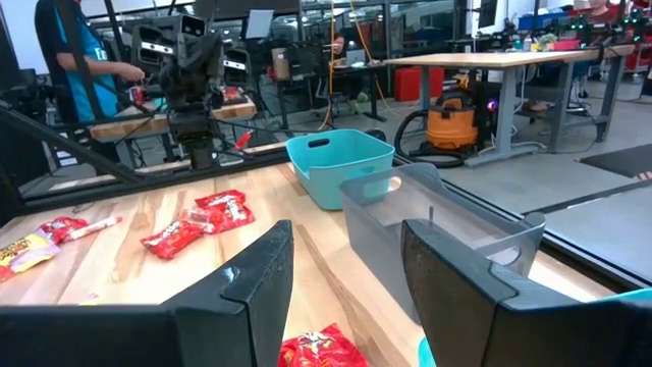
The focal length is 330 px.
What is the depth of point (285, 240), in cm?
8.9
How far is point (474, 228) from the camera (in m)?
0.42
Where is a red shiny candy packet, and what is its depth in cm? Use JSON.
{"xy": [181, 232], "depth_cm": 47.3}
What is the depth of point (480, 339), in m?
0.07
